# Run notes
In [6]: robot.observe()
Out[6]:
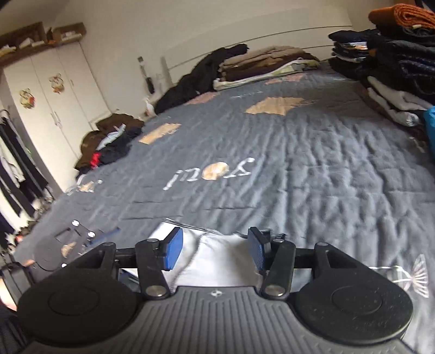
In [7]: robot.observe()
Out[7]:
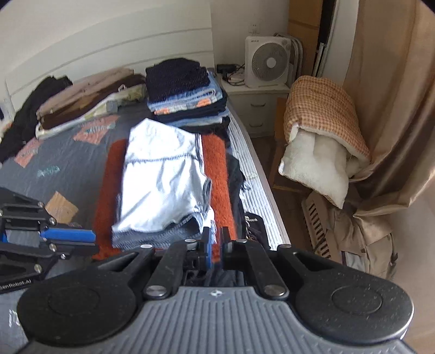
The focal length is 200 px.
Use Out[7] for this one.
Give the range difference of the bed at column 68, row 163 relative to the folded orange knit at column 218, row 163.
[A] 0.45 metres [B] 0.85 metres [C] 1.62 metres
A
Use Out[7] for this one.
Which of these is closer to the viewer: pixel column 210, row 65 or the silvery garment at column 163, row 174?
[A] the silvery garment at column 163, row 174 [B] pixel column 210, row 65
A
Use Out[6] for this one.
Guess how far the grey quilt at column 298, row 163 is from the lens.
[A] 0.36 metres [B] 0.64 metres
A
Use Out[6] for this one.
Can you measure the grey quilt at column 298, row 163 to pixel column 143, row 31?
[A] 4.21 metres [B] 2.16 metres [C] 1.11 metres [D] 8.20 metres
B
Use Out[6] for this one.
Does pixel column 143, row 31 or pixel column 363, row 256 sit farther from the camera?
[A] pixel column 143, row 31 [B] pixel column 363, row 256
A
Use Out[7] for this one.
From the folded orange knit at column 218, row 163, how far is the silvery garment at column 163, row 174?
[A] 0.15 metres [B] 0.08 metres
B
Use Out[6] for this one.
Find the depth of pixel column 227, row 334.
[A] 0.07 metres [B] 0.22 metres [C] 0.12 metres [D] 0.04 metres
D
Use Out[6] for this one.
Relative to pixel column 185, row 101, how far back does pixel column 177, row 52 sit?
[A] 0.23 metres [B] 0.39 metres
A
